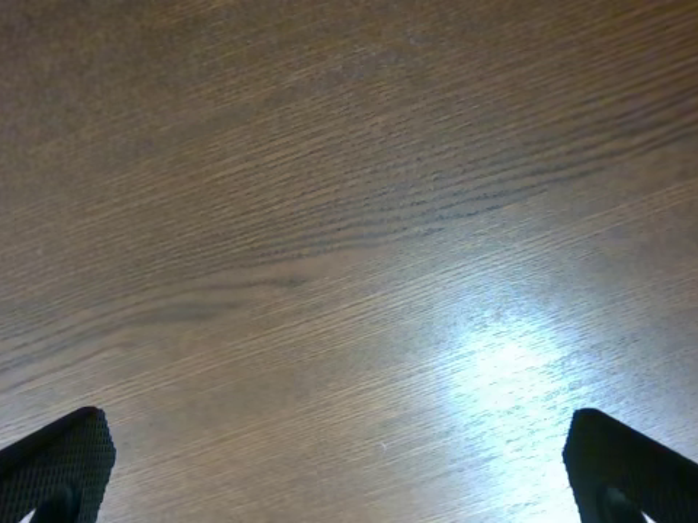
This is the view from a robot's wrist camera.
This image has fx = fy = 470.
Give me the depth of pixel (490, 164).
~9.6 in

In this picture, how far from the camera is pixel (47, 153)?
~8.5 in

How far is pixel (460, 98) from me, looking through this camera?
~9.1 in

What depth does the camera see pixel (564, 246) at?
~10.3 in

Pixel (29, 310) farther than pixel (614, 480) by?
~6.1 in

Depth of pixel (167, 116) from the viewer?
~8.6 in

